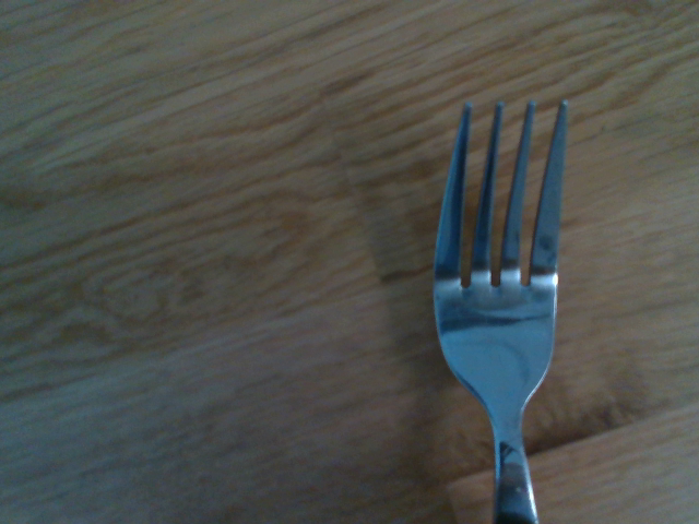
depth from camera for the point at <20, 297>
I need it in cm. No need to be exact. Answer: 16 centimetres
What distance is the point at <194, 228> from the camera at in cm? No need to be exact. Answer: 16 centimetres
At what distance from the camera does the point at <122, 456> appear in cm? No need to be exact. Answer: 16 centimetres
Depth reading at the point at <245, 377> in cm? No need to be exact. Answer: 16 centimetres
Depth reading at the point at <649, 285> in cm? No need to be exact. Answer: 16 centimetres
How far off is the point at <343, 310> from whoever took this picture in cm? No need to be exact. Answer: 16 centimetres
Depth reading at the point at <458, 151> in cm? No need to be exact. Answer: 15 centimetres
